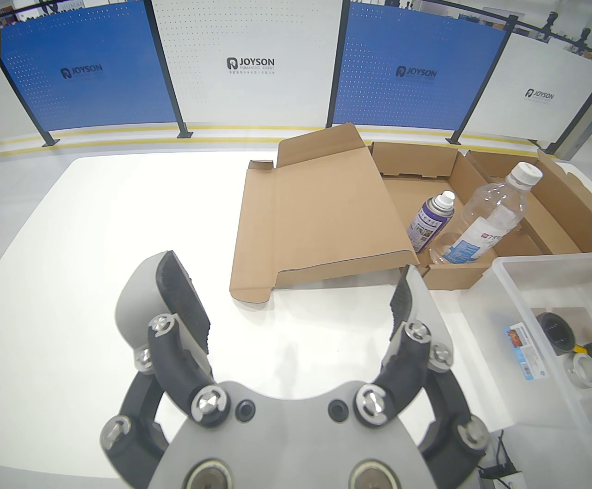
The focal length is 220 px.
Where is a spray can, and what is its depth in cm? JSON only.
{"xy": [433, 222], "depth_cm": 32.4}
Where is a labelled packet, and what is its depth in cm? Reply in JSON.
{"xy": [524, 345], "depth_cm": 22.6}
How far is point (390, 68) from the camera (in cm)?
180.8
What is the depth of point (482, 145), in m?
2.294
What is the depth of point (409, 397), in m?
0.065
